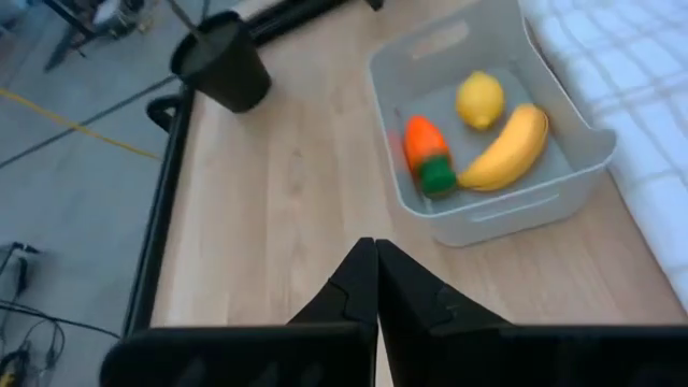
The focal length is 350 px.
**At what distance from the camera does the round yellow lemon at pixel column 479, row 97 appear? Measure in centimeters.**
29.7 cm

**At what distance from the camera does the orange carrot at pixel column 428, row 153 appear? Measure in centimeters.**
29.6 cm

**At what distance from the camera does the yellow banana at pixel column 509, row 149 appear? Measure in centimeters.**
27.6 cm

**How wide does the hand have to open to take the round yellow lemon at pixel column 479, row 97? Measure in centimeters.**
4.5 cm

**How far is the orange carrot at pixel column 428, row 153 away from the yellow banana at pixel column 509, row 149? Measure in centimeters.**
6.3 cm

